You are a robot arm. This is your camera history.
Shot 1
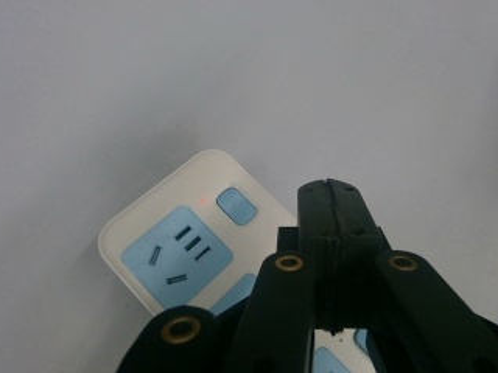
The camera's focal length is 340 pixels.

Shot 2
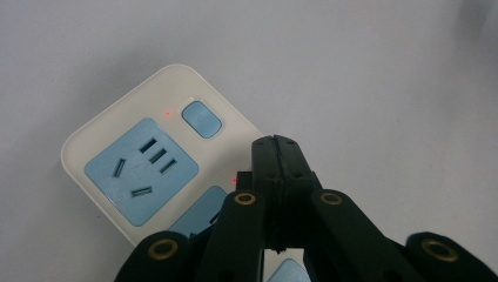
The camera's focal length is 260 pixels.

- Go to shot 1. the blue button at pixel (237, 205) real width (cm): 1.1
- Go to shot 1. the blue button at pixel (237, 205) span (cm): 1.8
